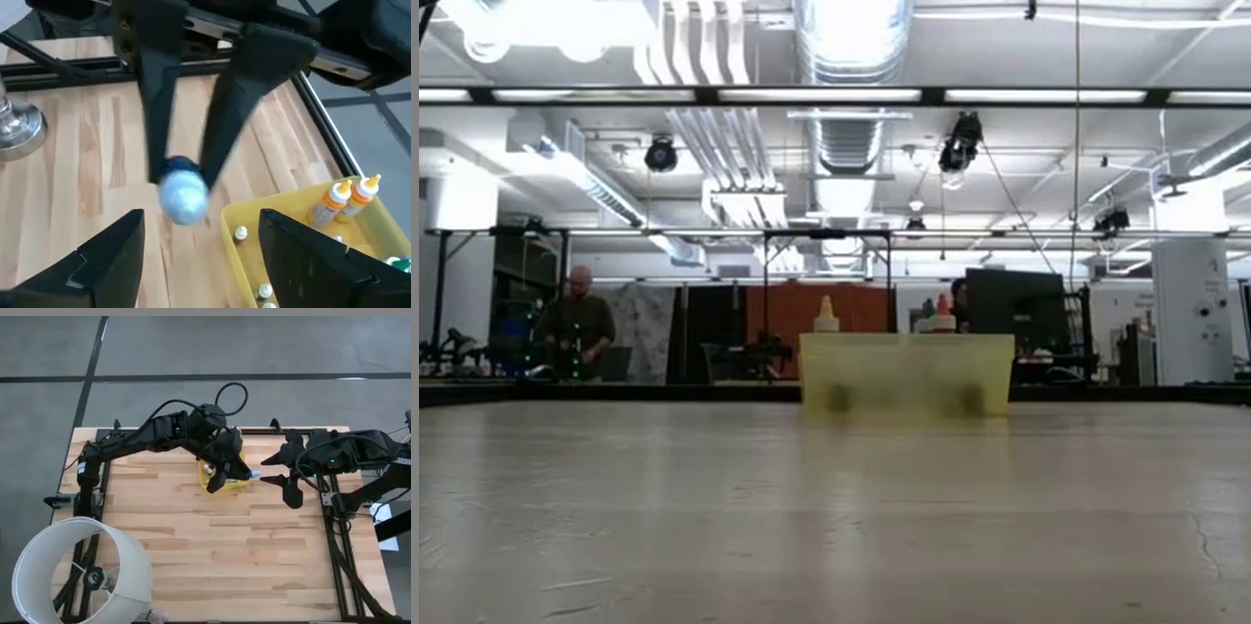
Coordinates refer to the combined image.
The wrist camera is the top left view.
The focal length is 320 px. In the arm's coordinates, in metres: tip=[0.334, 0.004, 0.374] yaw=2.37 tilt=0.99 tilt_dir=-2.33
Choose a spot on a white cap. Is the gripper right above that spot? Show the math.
White cap: pixel (182, 194)
Spot straight below the gripper: (208, 225)
Offset right in the picture: about -0.009 m
Offset up in the picture: about 0.009 m
Picture right, in the arm's axes = (cos(yaw), sin(yaw)) = (cos(2.37), sin(2.37)) = (-0.717, 0.697)
Picture up, in the arm's axes = (-sin(yaw), cos(yaw)) = (-0.697, -0.717)
Move = offset right * picture right + offset up * picture up = -0.009 * (-0.717, 0.697) + 0.009 * (-0.697, -0.717) = (0.000, -0.013) m
New position = tip + move = (0.334, 0.004) + (0.000, -0.013) = (0.334, -0.009) m
Length of the move = sqrt(0.000^2 + (-0.013)^2) = 0.013 m
Lined up (within 0.02 m)? 0.013 < 0.02, so yes
